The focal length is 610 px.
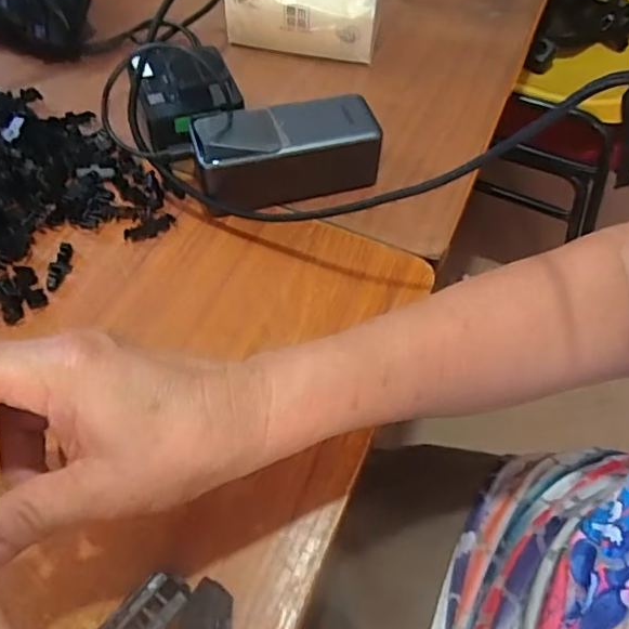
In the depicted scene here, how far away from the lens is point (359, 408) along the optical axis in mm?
270

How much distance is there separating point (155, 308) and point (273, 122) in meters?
0.148

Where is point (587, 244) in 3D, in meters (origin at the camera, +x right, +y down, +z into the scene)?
(0.146, -0.038, 0.311)

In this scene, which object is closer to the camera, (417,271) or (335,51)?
(417,271)

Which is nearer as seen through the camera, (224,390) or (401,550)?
(224,390)

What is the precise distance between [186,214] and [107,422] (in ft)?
0.751

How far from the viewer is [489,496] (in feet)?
1.382

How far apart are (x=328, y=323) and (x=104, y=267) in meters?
0.153

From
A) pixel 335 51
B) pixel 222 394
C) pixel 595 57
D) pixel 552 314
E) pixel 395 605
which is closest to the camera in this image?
pixel 222 394

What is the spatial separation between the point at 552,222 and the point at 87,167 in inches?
29.99

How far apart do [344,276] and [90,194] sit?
0.189m

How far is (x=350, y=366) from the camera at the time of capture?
27.0 cm

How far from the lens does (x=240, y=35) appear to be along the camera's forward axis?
0.535 m

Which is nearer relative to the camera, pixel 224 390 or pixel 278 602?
pixel 224 390

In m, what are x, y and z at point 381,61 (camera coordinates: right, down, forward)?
(0.063, -0.237, 0.543)

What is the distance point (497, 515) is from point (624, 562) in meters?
0.168

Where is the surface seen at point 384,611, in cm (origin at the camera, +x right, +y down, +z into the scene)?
(4.6, 18.5, 40.2)

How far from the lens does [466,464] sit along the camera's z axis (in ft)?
1.454

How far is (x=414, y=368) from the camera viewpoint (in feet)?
0.913

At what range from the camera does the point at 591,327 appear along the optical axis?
30.1cm

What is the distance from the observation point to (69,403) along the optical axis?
236 millimetres

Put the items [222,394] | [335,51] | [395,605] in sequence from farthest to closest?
1. [335,51]
2. [395,605]
3. [222,394]

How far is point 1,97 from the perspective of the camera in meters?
0.460
